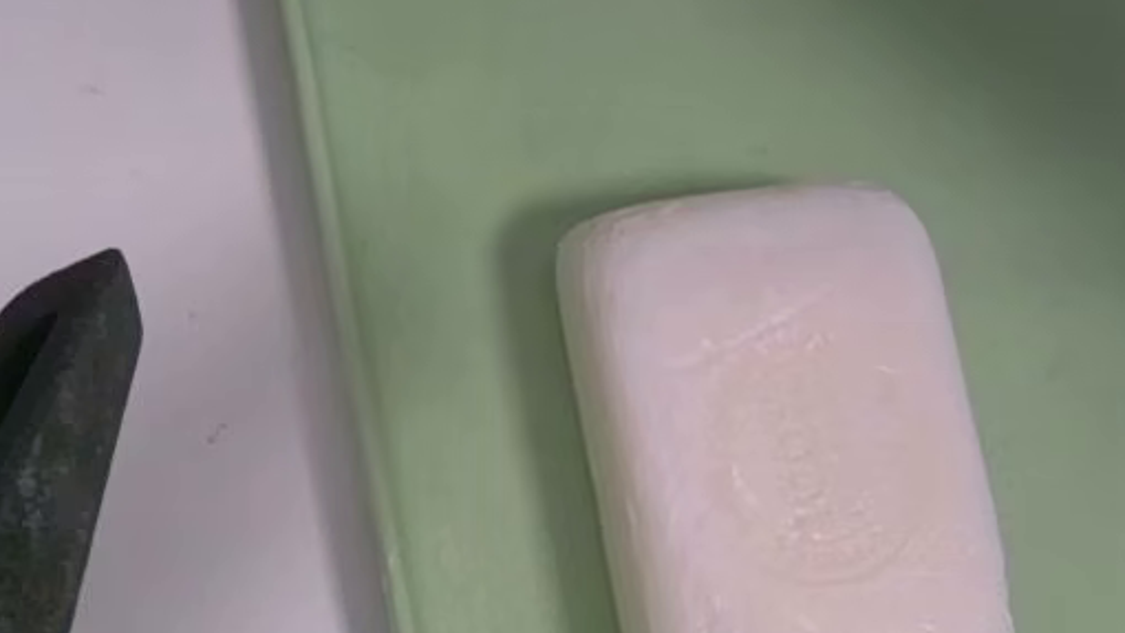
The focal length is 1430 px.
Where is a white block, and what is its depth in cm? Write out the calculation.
Pixel: (801, 537)
Edges: (598, 495), (970, 422)
Span in pixels = √((970 − 598)² + (495 − 422)²) = 379 px
Real span ≈ 6.1 cm
Distance from the camera = focal length × real span ÷ span in pixels = 1430 × 6.1 ÷ 379 = 23.0 cm
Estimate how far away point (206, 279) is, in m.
0.239
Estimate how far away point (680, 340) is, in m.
0.221
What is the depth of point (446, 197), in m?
0.247
